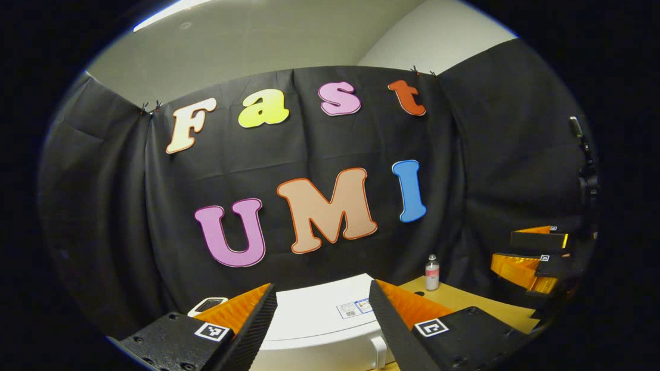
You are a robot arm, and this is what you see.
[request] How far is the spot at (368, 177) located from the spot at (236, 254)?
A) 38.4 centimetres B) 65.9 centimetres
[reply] B
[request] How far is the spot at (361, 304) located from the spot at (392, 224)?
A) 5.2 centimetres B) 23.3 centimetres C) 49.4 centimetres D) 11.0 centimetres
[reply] C
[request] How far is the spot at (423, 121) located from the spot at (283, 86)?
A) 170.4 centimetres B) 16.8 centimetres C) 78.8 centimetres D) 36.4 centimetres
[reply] C
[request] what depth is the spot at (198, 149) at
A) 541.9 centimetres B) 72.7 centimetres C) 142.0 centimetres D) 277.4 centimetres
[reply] B
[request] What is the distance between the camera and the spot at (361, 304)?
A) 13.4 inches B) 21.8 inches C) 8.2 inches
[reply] A
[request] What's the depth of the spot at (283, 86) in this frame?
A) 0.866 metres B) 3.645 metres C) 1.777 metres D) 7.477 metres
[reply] A
